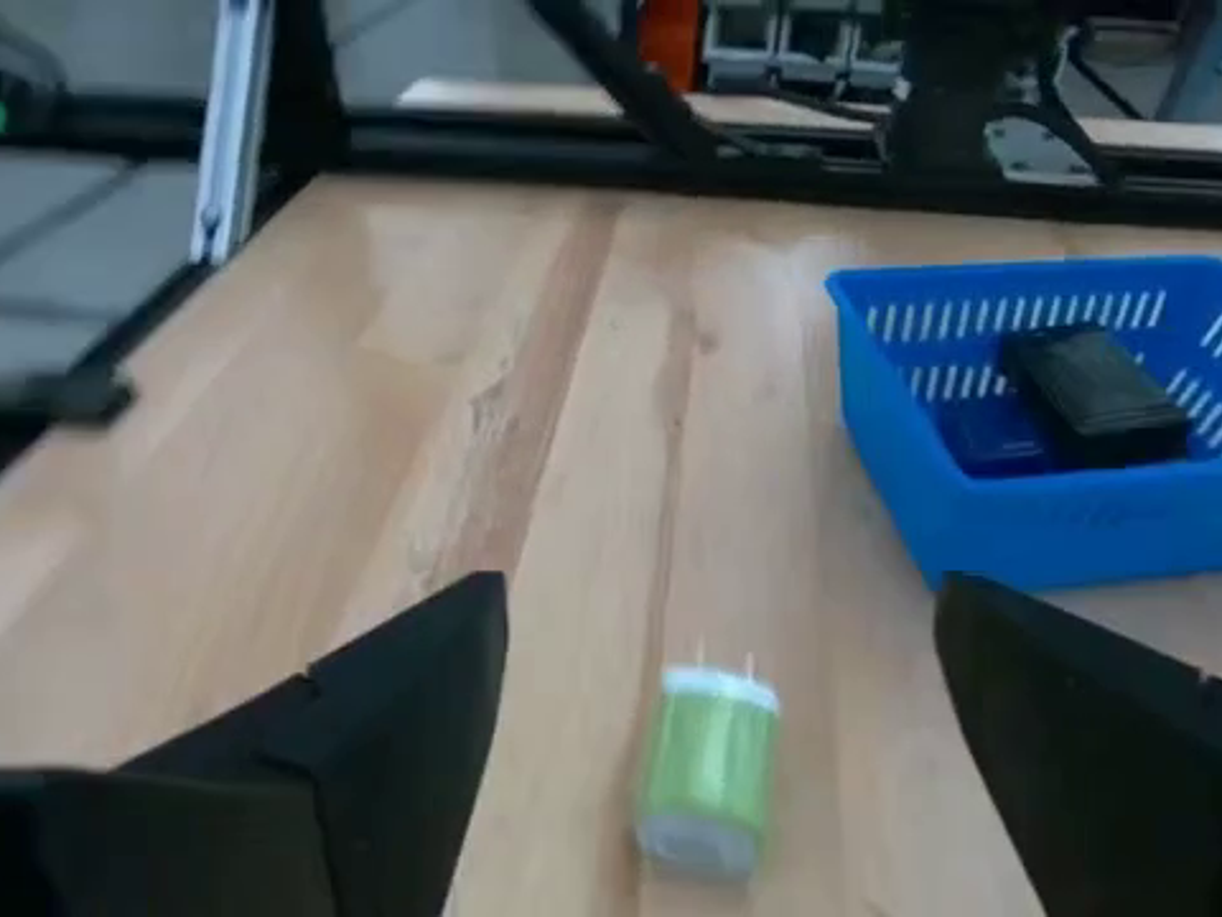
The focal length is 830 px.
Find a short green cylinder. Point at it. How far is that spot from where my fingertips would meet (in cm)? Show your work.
Where the fingertips would meet: at (721, 604), depth ≈ 10.9 cm
Short green cylinder: at (703, 767), depth ≈ 17.5 cm
Ahead = object depth − fingertip depth = 17.5 − 10.9 = 6.6 cm
Right of the fingertips ≈ 0.3 cm
Down from the fingertips ≈ 4.6 cm
Straight-line distance = √(ahead² + right² + down²) = √(6.6² + 0.3² + 4.6²) = 8.1 cm
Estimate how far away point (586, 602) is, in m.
0.24
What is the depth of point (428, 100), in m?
0.54
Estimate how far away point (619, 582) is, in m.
0.25
